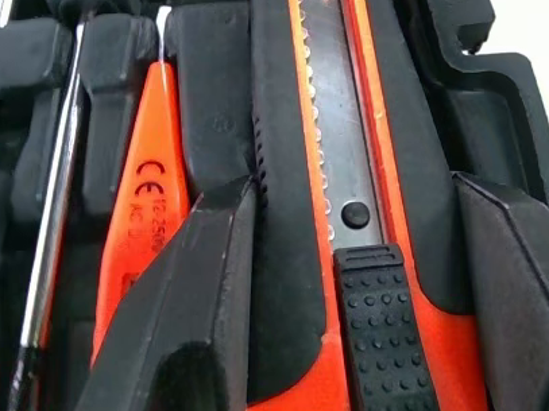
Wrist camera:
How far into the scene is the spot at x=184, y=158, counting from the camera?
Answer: 0.106 m
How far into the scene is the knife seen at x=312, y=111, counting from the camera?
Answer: 0.107 m
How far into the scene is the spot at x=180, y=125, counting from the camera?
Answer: 0.110 m
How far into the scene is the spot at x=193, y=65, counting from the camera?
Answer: 0.112 m
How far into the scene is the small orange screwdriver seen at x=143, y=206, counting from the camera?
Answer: 0.101 m
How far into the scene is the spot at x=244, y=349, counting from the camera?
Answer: 0.085 m
